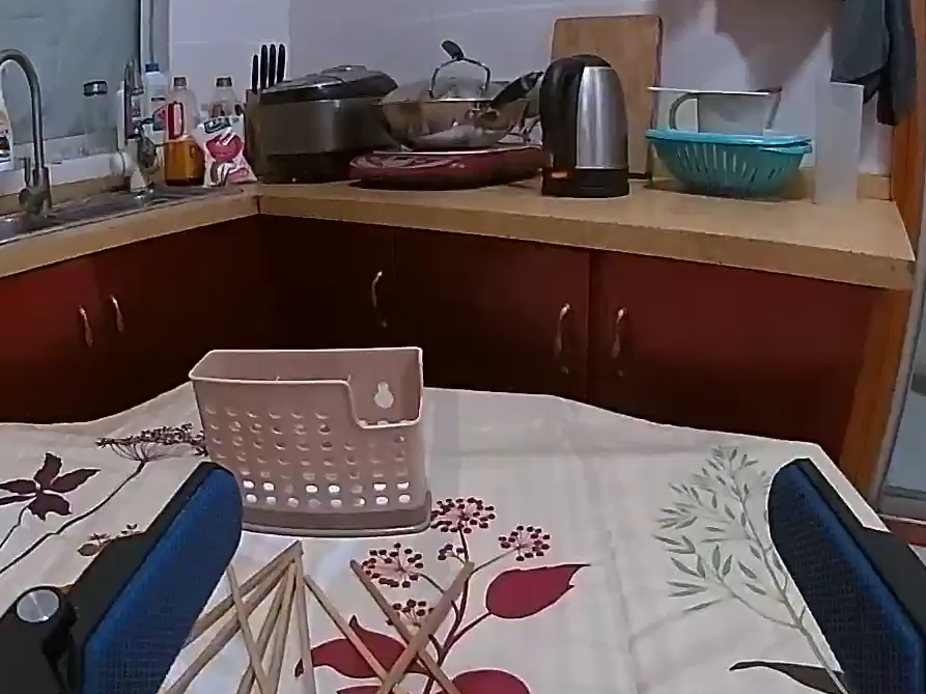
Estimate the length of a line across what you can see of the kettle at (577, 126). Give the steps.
True size ≈ 14.2 cm
Edges: (541, 127), (627, 125)
Apparent size = √((627 - 541)² + (127 - 125)²) = 86 px
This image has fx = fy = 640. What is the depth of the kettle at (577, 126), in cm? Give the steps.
Depth = focal length · true size / apparent size = 640 · 14.2 / 86 = 105.7 cm
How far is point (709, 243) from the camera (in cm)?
75.2
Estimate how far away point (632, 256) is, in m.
0.821
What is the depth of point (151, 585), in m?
0.075
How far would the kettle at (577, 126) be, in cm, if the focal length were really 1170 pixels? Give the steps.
Depth = focal length · true size / apparent size = 1170 · 14.2 / 86 = 193.2 cm
